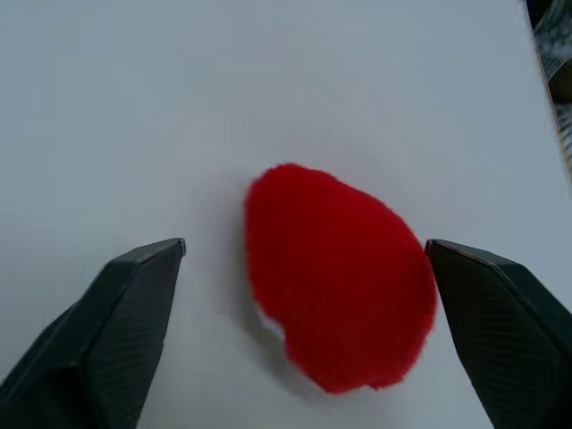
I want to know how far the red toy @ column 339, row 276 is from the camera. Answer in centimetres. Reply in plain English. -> Relative to the camera, the red toy @ column 339, row 276 sits at a depth of 9.3 centimetres.
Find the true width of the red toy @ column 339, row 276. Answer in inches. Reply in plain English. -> The physical width of the red toy @ column 339, row 276 comes out to 2.0 inches.
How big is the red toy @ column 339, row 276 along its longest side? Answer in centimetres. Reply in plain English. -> At its longest, the red toy @ column 339, row 276 measures roughly 7.6 centimetres.
